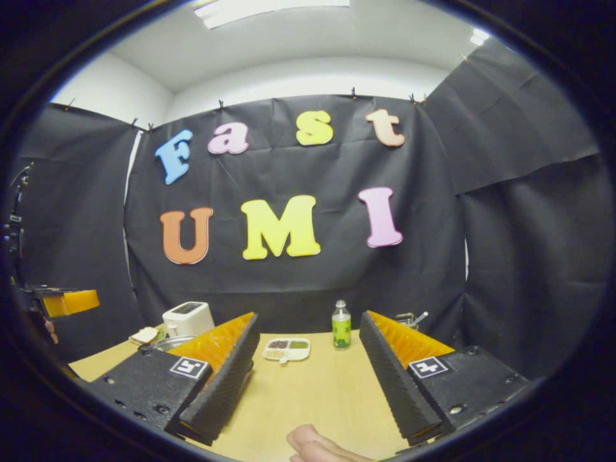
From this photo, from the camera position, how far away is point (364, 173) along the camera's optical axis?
36.85 inches

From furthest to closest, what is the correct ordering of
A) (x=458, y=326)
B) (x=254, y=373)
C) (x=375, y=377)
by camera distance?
(x=458, y=326) → (x=254, y=373) → (x=375, y=377)

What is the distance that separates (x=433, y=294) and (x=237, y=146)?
1326 mm

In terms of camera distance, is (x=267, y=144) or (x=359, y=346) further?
(x=267, y=144)

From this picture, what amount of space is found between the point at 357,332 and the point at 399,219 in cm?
59.0

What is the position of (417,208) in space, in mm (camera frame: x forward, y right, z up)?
(892, 529, 124)

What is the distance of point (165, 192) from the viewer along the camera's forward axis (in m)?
0.904

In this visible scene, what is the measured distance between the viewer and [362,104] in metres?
0.991

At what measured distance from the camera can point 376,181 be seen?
928 millimetres

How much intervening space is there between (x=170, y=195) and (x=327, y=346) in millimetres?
1093

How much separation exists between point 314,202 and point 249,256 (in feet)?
1.370

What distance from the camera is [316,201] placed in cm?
94.8

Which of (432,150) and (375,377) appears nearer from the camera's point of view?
(375,377)

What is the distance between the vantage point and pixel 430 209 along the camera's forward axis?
0.875 metres

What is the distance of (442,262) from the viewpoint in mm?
844

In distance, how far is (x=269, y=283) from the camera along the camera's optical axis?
893 millimetres

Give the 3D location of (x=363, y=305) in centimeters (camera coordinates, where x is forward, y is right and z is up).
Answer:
(86.5, 25.6, -38.8)

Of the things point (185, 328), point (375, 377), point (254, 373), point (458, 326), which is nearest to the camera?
point (375, 377)

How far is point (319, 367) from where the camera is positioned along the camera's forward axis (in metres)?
0.495

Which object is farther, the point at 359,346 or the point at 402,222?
the point at 402,222

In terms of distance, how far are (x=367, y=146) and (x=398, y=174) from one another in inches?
8.78

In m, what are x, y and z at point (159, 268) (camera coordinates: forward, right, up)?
(0.858, -0.779, -0.217)

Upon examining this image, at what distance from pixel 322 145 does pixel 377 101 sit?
0.538 m
